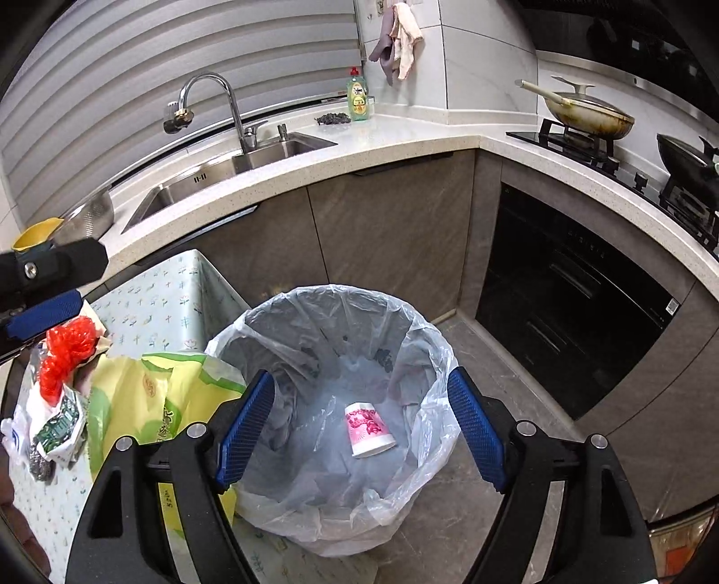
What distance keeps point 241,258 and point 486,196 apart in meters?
0.70

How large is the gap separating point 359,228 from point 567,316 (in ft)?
2.09

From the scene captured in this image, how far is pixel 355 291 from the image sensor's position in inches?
12.13

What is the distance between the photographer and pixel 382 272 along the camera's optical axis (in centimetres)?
80.7

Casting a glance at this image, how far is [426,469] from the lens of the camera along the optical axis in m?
0.18

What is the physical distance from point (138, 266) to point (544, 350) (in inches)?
45.13

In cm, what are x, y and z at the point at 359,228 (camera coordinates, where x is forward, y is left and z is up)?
(67.2, 0.5, 18.0)

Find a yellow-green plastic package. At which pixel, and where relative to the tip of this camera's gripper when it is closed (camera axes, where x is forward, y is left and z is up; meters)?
(148, 404), offset (-0.002, 0.134, -0.028)

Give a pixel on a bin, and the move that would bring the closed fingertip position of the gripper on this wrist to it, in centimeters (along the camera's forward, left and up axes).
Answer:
(252, 319), offset (16.0, 12.1, 1.7)

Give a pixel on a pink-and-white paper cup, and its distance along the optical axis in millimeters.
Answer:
[369, 429], 408 millimeters

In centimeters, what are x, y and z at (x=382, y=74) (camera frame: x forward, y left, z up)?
(82.5, -8.1, 89.2)

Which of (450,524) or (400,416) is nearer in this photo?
(400,416)

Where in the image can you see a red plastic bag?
[68,351]

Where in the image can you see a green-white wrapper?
(59,427)

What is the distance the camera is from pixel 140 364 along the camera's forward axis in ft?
0.47

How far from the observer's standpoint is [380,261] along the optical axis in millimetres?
776

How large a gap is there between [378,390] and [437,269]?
23.42 inches

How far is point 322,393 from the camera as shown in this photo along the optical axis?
455 millimetres

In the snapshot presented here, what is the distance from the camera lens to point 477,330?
1090 millimetres

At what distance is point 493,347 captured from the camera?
102.4 centimetres

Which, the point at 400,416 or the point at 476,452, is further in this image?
the point at 400,416

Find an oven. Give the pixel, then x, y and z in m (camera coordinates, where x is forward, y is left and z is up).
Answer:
(566, 315), at (0.642, -0.590, -0.039)

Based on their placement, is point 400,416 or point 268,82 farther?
point 268,82
